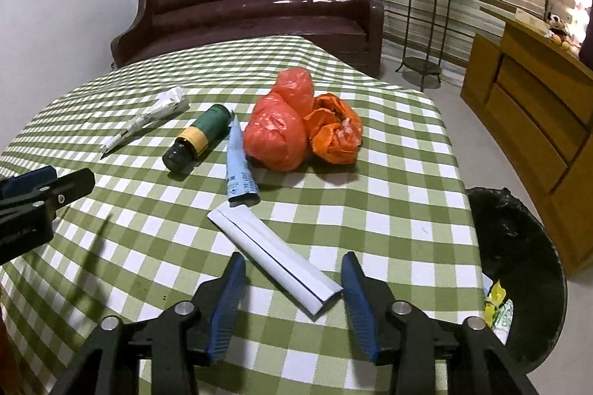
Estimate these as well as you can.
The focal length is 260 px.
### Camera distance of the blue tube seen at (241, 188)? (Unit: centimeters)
16.2cm, roughly.

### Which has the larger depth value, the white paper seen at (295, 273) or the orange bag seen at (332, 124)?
The orange bag.

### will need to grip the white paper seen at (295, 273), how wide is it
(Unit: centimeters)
Looks like 1.7cm.

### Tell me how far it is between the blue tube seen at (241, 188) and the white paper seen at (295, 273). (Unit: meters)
I get 0.068m.

